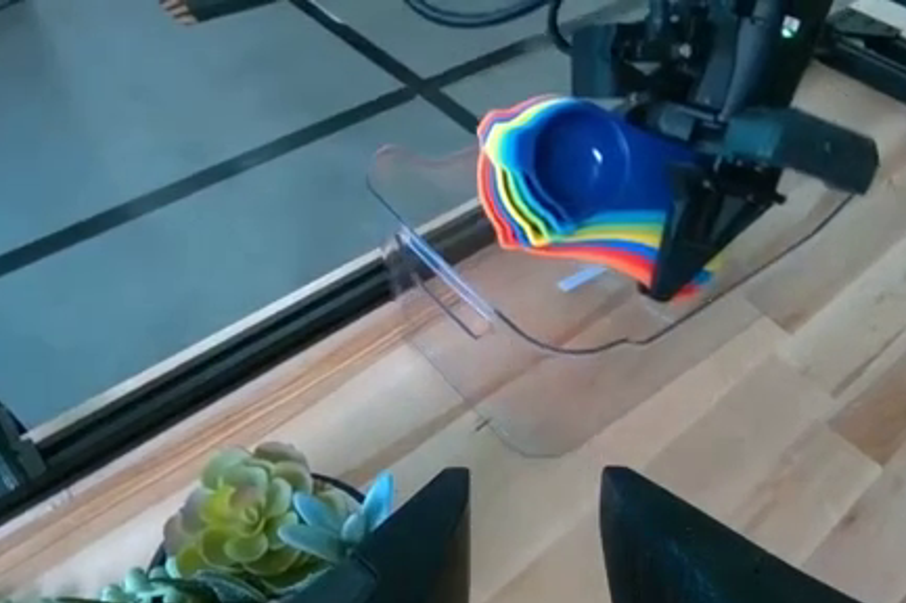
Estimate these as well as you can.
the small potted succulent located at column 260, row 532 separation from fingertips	17.6 centimetres
